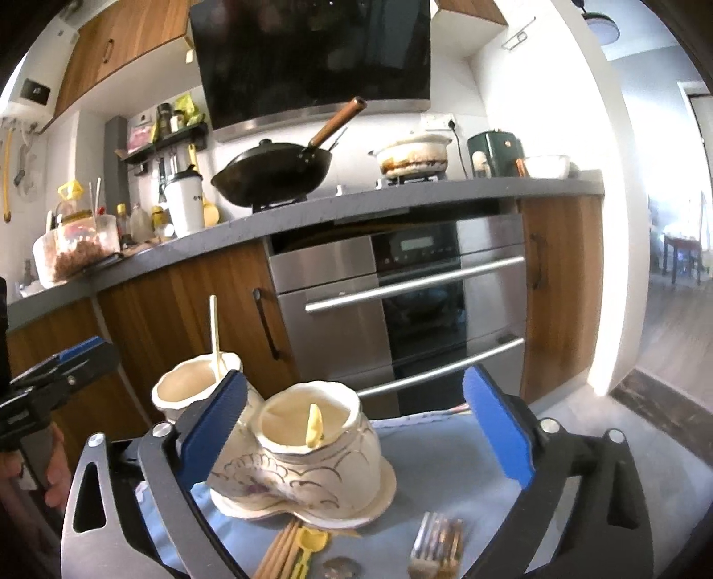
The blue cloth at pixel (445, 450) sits 23.9 centimeters from the camera.
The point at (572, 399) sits 76.5 centimeters from the camera.
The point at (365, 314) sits 56.0 centimeters from the camera.
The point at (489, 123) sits 104.5 centimeters from the camera.
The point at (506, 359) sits 64.9 centimeters from the camera.
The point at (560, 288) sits 64.2 centimeters from the camera.
